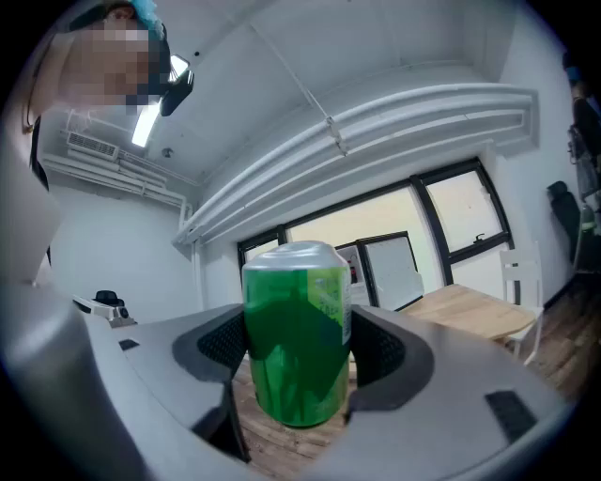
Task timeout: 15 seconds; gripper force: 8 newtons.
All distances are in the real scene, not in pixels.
Compute the norm of the vector from point (332, 269) to point (341, 224). Roughly is fine. Reply in plain English.
Answer:
It's about 1.6 meters.
Guess how far point (341, 224) is from the lens. Roughly is fine. Reply in plain English.
Answer:
About 1.6 meters.
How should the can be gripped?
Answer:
Gently, around its sides
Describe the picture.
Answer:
A gripper holds a green can in a white room with pipes along the ceiling, dark-framed windows and a wooden table.
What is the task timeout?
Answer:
The task timeout is 15 seconds.
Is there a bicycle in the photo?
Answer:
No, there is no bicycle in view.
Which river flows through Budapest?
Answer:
The Danube
By how much does the camera's distance to point (392, 207) exceed its distance to the green drink can at (297, 338)? Roughly is fine. Reply in plain English.
Answer:
Something like 1.3 meters.
How far from point (238, 326) is point (406, 209)? Roughly is fine. Reply in plain English.
Answer:
Looks like 1.6 meters.
